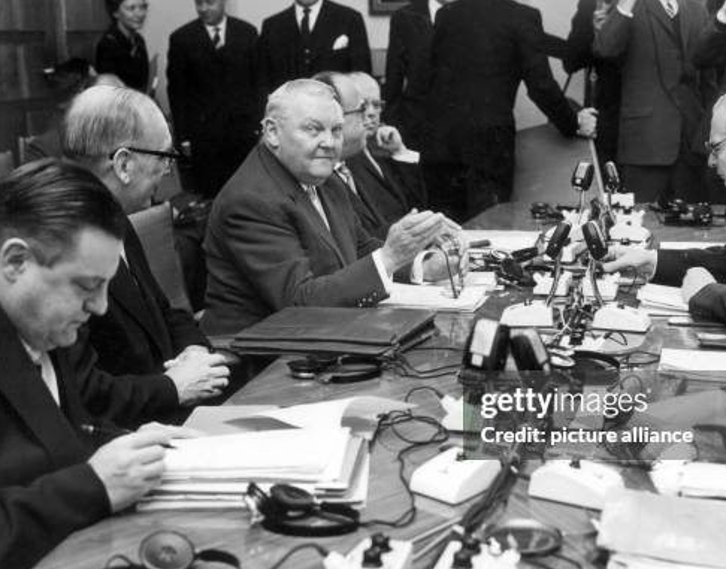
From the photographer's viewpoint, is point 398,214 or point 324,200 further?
point 398,214

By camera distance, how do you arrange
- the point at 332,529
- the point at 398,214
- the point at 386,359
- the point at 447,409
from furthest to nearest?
the point at 398,214 → the point at 386,359 → the point at 447,409 → the point at 332,529

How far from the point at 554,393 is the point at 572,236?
5.91 ft

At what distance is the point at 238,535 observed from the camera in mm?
1576

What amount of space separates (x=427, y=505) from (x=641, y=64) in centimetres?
436

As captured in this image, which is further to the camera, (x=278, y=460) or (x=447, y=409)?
(x=447, y=409)

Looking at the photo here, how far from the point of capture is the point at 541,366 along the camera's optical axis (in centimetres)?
172

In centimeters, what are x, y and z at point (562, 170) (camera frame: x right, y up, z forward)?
(105, 60, 601)

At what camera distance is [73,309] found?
70.9 inches

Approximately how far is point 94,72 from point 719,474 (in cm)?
562

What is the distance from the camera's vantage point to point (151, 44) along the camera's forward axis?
803cm

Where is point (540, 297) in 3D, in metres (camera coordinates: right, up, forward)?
(0.49, -0.04, 3.17)

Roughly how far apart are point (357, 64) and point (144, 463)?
556 centimetres

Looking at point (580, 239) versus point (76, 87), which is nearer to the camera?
point (580, 239)

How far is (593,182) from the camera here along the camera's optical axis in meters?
4.27

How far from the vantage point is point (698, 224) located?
14.7 feet

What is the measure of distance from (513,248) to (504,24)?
2.27 metres

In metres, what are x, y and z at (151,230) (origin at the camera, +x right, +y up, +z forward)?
(-0.65, 0.17, 3.53)

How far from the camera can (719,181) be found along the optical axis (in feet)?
18.3

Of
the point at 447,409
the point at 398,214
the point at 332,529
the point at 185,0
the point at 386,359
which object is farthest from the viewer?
the point at 185,0

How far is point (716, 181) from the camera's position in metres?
5.57

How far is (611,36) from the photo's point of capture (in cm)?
550

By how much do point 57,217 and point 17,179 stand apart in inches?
3.6
